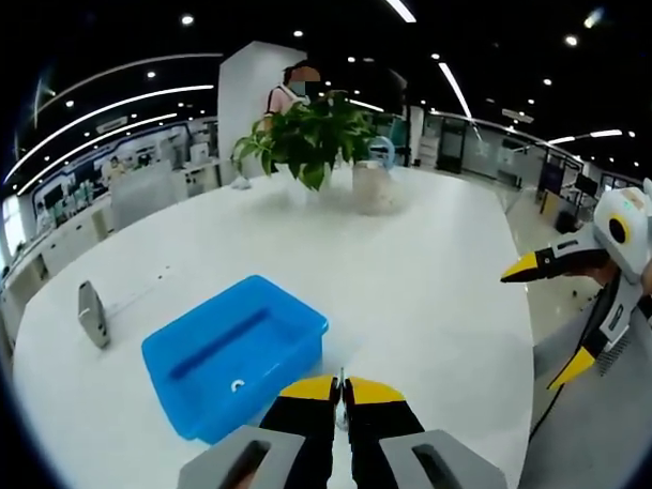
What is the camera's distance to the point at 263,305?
0.267m

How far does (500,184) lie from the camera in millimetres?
4290

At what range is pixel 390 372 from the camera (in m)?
0.197

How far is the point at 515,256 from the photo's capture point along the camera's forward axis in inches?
15.81

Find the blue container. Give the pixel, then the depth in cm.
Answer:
[202,342], 21.5 cm

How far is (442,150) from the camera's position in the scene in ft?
16.055

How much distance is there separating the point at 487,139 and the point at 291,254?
618.4 centimetres

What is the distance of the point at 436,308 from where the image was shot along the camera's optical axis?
10.90 inches

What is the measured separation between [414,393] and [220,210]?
27.38 inches

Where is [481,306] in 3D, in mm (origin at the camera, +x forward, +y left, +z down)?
(271, -232, 89)

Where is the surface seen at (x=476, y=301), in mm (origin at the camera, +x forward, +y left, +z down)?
(282, -231, 83)

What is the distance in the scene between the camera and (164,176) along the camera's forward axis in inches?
42.17

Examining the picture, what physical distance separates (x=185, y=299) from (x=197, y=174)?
11.555 ft

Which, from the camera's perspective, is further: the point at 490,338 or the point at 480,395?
the point at 490,338

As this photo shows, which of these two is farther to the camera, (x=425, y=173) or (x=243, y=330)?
(x=425, y=173)

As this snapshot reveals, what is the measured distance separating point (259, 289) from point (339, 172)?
0.990 metres

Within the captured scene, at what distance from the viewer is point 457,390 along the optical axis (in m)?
0.165

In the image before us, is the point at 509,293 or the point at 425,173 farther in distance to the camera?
the point at 425,173
